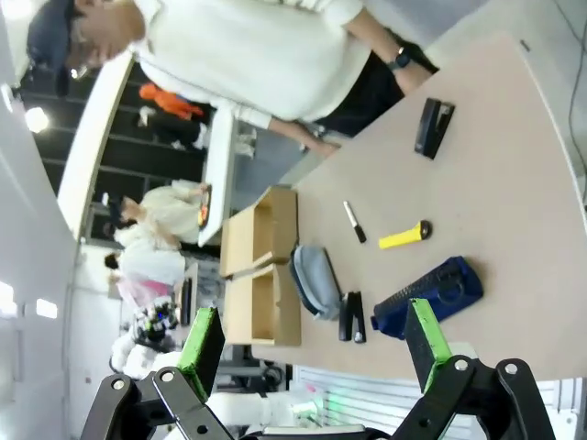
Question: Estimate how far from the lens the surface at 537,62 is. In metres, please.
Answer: about 1.108 metres

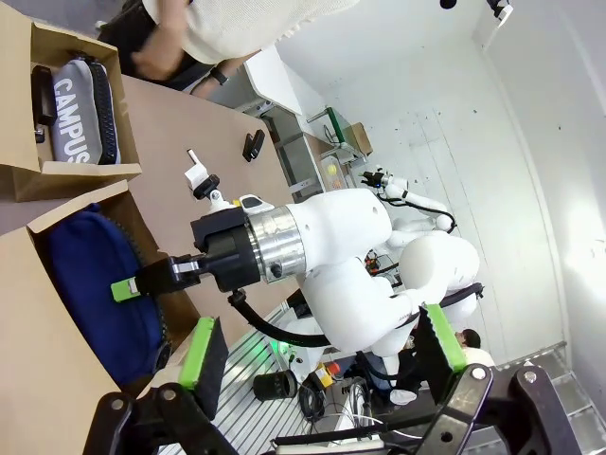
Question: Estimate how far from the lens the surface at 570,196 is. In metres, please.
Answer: about 2.251 metres

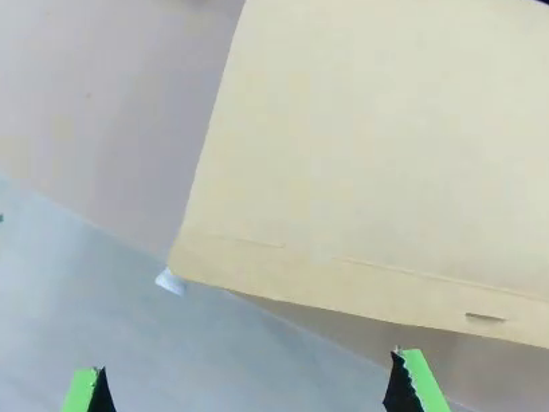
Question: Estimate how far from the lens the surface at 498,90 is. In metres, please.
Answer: about 0.204 metres

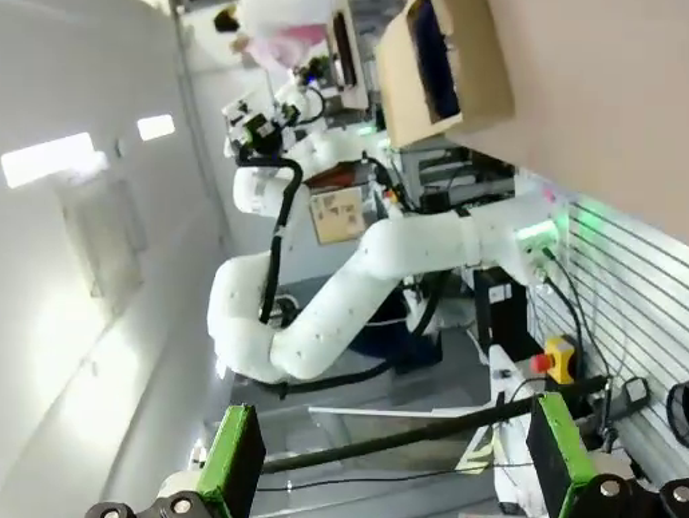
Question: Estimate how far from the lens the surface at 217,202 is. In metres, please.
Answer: about 6.472 metres

